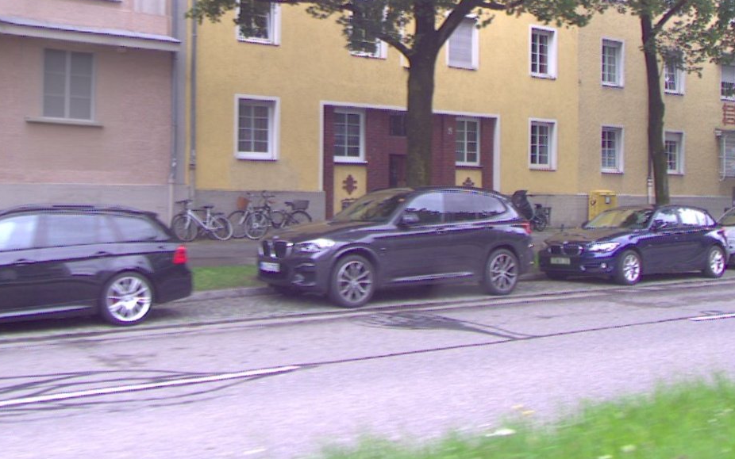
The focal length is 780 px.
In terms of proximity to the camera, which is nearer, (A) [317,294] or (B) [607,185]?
(A) [317,294]

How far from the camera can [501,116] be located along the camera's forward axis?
26276 mm

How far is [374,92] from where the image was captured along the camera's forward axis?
76.3 feet

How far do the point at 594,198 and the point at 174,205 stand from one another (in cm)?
1583

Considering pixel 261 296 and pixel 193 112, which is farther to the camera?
pixel 193 112

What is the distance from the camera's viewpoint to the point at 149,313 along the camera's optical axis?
32.0ft

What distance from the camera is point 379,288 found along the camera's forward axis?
41.8ft

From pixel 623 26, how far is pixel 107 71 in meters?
19.9

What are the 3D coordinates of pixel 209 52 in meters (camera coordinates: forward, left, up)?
(20.13, 4.17, 4.49)

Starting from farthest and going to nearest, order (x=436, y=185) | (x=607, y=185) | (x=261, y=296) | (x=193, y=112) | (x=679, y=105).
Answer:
(x=679, y=105)
(x=607, y=185)
(x=436, y=185)
(x=193, y=112)
(x=261, y=296)

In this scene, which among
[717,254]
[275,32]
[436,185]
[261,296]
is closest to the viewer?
[261,296]

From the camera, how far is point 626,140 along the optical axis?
98.9ft

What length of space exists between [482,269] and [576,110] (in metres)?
17.5

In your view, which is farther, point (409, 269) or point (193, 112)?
point (193, 112)

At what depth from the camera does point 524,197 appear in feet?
86.0

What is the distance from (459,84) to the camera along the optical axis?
2525cm

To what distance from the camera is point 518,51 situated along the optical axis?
26748mm

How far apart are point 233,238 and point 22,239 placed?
1015cm

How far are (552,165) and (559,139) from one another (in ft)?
3.18

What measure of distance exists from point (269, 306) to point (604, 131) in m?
22.6

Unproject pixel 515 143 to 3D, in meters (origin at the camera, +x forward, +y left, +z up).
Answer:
(26.79, -4.94, 2.84)

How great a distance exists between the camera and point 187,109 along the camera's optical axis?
19884 mm

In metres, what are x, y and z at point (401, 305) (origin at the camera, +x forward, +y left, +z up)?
(11.09, -0.46, -1.01)
